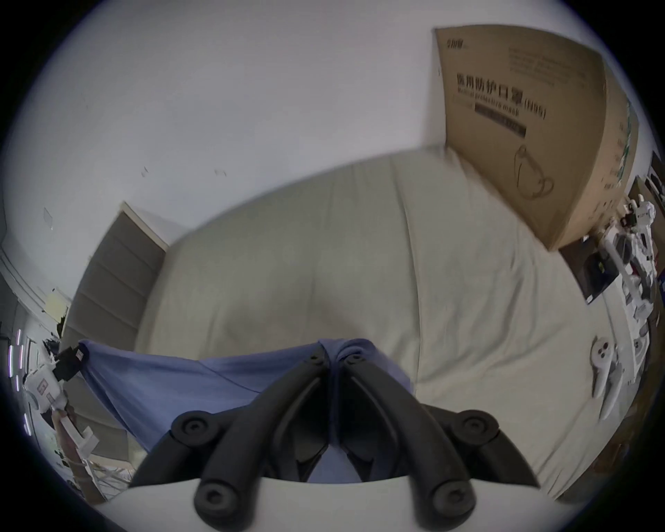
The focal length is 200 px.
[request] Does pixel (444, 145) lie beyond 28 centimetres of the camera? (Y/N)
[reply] Y.
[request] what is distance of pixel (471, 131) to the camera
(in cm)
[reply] 43.8 centimetres.
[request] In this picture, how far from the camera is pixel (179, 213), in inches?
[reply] 29.7 inches.
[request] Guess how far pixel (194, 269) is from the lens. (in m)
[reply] 0.631 metres.
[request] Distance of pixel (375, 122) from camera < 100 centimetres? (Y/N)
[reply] Y.
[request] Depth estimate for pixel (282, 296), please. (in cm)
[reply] 43.9 centimetres.
